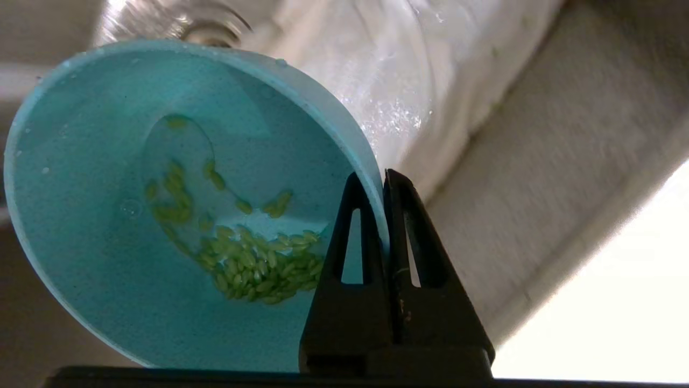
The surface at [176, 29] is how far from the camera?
Roughly 38.6 centimeters
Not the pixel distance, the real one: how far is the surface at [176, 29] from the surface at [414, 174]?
Roughly 31.1 centimeters
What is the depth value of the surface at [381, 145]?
Roughly 37.0 centimeters
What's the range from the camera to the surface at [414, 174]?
Roughly 37.6 centimeters
